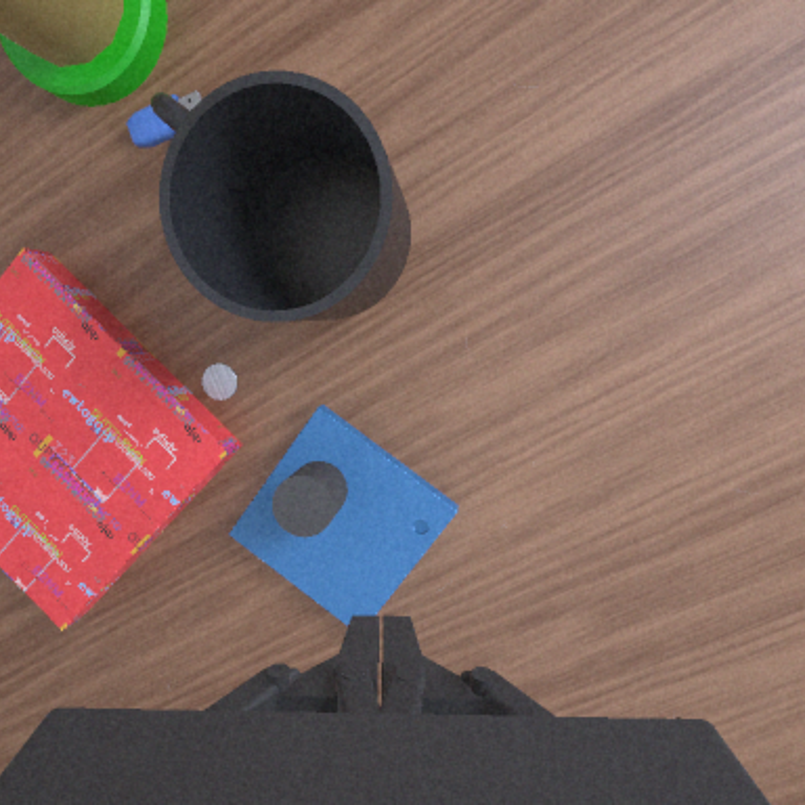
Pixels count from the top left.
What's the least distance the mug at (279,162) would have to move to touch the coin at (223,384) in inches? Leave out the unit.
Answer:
2
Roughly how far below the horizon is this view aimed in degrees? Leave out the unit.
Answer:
80
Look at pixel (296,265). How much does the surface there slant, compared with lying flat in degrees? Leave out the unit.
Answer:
0
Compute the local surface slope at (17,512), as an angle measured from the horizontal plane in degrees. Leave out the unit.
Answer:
0
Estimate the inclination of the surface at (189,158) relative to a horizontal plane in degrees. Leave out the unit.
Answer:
88
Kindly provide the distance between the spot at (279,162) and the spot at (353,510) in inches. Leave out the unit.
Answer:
7
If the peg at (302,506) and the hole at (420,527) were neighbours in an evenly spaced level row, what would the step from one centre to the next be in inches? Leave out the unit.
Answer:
2
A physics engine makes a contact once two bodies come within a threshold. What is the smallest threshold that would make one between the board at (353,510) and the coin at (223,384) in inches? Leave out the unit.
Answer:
2
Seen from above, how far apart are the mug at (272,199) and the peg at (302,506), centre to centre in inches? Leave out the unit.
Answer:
5
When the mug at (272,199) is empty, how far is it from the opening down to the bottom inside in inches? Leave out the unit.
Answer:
3
